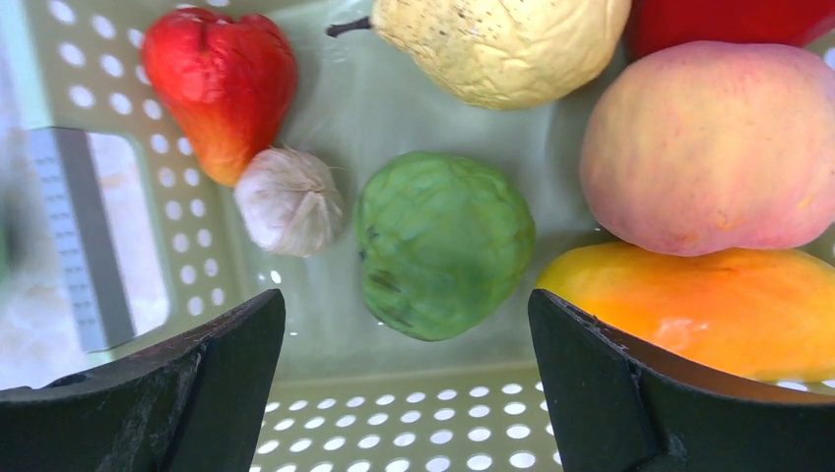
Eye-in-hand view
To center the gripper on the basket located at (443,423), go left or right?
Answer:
Right
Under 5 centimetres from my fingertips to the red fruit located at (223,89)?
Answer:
No
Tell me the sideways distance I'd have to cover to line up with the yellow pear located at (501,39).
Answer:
Right 3.0 centimetres
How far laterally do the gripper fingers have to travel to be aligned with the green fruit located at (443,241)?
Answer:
Right 1.4 centimetres
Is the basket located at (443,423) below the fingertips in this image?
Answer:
Yes
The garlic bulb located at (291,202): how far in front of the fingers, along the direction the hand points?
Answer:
4.7 centimetres
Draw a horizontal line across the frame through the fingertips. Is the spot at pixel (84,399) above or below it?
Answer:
Below
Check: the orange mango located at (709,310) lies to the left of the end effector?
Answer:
No
